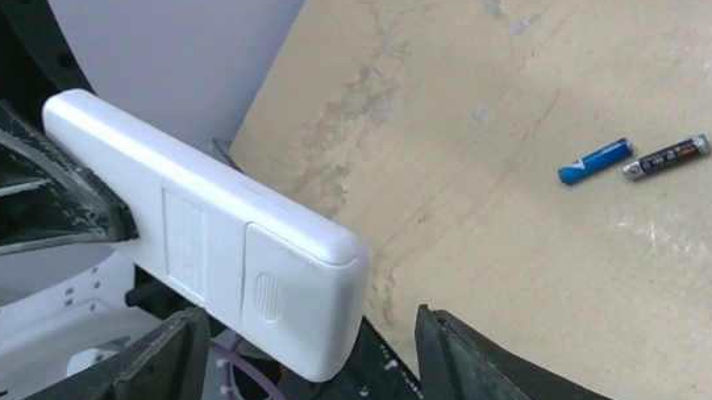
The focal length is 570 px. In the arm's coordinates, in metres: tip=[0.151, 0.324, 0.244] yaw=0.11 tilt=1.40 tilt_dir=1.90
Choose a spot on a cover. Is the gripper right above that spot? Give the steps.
Cover: pixel (275, 286)
Going straight down, the gripper lands at: (338, 319)
Error right in the picture ≈ -0.017 m
Error up in the picture ≈ 0.012 m
Picture right, in the arm's axes = (cos(yaw), sin(yaw)) = (cos(0.11), sin(0.11)) = (0.994, 0.110)
Picture up, in the arm's axes = (-sin(yaw), cos(yaw)) = (-0.110, 0.994)
Move = error right · picture right + error up · picture up = -0.017 · (0.994, 0.110) + 0.012 · (-0.110, 0.994) = (-0.018, 0.010) m
Goal = tip + move = (0.151, 0.324) + (-0.018, 0.010) = (0.133, 0.334) m
Length of the move = √((-0.018)² + 0.010²) = 0.021 m
Lined up (within 0.02 m)? 0.021 ≥ 0.02, so no
